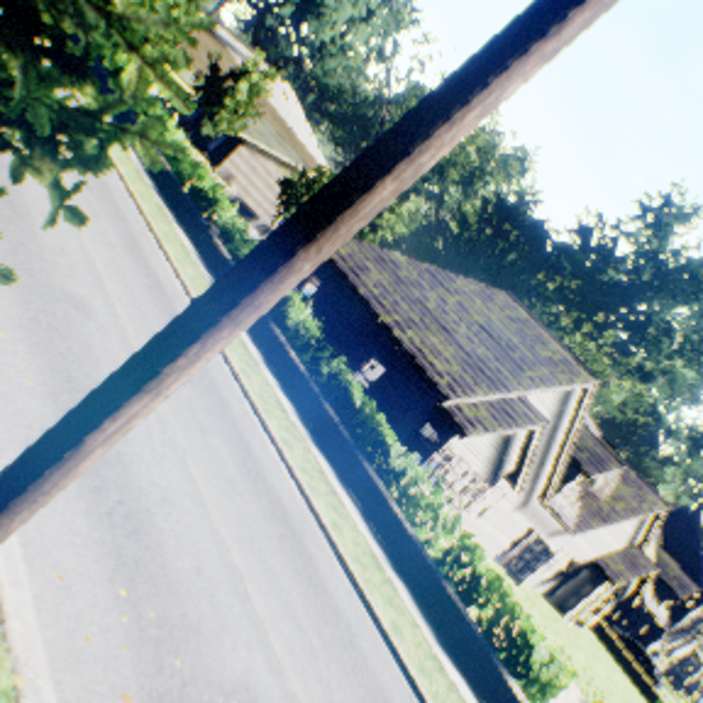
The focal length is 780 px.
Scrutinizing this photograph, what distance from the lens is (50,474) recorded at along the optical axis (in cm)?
304

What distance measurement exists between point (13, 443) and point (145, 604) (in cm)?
234

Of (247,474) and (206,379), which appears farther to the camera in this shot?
(206,379)

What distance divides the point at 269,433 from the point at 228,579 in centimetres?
740

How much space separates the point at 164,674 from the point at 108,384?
6060mm

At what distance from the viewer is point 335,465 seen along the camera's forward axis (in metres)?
21.2

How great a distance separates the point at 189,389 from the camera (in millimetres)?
15795

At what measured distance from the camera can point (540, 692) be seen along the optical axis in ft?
54.5

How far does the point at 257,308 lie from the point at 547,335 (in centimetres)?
2710

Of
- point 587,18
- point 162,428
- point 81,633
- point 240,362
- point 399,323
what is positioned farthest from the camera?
point 399,323

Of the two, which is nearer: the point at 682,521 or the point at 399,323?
the point at 399,323

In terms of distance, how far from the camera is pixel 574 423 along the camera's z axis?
93.6ft

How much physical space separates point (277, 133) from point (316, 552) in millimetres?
55010

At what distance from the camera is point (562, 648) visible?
104 ft

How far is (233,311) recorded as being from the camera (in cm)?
296

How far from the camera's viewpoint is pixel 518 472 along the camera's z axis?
26691 millimetres

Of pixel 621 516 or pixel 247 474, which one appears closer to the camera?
pixel 247 474

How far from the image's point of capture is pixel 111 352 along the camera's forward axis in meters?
13.7

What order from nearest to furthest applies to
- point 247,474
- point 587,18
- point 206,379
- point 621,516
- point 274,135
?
point 587,18
point 247,474
point 206,379
point 621,516
point 274,135

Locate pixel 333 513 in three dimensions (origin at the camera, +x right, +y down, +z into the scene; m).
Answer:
(-0.34, 3.63, 17.36)

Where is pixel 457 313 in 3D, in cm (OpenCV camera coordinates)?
(398, -134, 2831)

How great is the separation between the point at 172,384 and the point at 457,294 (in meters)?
27.1

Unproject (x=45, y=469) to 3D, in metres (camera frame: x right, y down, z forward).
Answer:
(-1.14, 0.45, 3.04)
